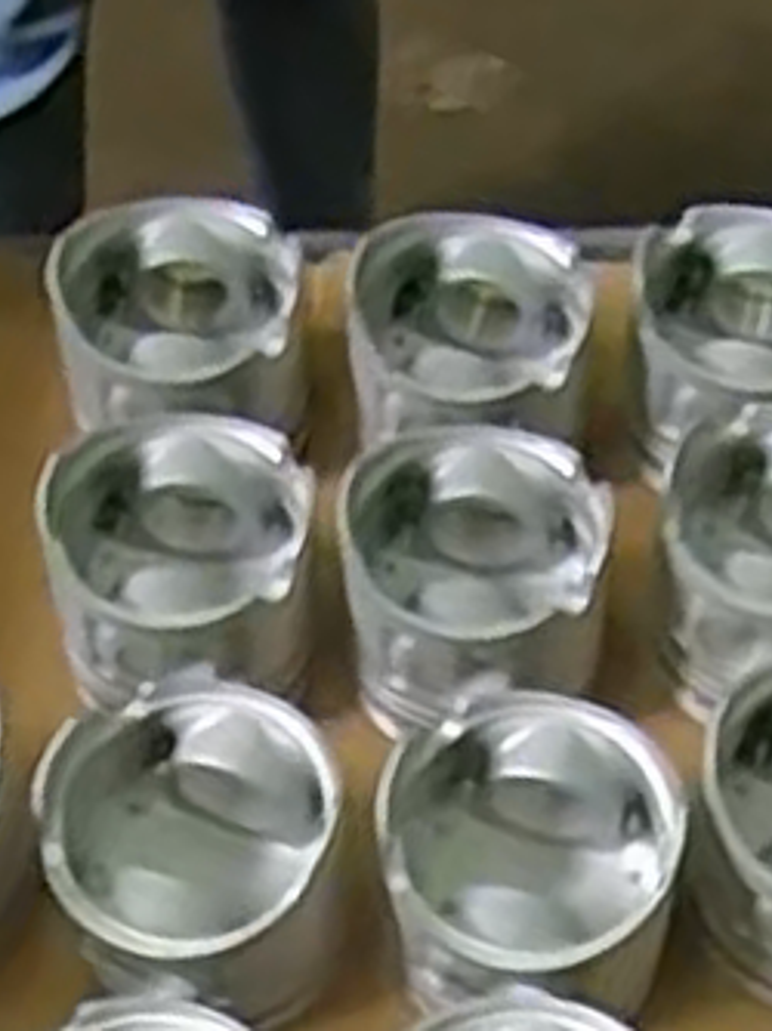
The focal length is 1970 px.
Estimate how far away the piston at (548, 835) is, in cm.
63.3
